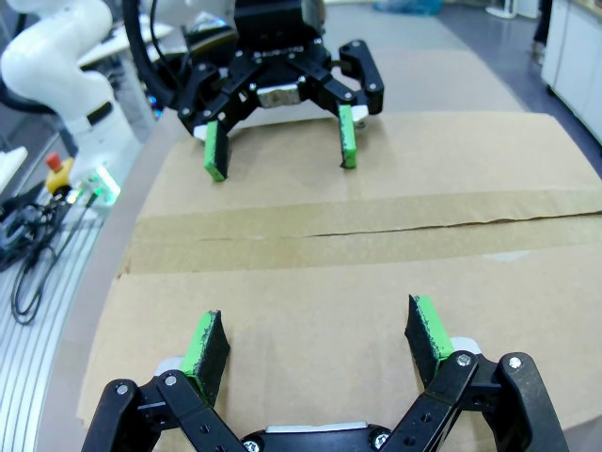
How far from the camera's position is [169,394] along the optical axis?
0.282ft

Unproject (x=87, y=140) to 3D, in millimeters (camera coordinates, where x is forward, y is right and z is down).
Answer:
(527, -396, -169)

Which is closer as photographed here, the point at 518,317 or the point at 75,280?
the point at 518,317

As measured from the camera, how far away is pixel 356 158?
0.737 ft

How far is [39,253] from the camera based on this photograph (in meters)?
0.57

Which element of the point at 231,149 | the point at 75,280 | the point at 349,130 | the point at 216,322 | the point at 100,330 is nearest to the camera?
the point at 216,322

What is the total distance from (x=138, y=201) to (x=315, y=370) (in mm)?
352

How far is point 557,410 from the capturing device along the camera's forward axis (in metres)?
0.10

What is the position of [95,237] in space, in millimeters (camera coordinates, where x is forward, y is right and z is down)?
(573, -396, 10)

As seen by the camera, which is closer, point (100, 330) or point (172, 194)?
point (100, 330)

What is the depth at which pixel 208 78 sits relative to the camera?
0.779 ft

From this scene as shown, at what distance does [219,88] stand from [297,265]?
6.22 inches

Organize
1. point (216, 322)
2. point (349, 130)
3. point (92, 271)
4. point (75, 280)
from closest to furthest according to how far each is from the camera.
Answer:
1. point (216, 322)
2. point (349, 130)
3. point (92, 271)
4. point (75, 280)

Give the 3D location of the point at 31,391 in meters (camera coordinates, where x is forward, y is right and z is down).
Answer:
(0.377, -0.434, 0.254)

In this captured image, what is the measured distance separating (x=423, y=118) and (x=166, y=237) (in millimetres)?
206

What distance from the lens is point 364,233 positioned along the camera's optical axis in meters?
0.18

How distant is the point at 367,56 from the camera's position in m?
0.22

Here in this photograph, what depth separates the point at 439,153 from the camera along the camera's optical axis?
0.21 m

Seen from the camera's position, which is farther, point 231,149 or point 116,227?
point 116,227

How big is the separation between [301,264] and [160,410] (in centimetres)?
10.5

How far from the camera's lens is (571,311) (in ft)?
0.42

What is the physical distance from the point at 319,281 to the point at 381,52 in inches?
23.47

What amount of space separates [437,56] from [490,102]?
0.20 metres
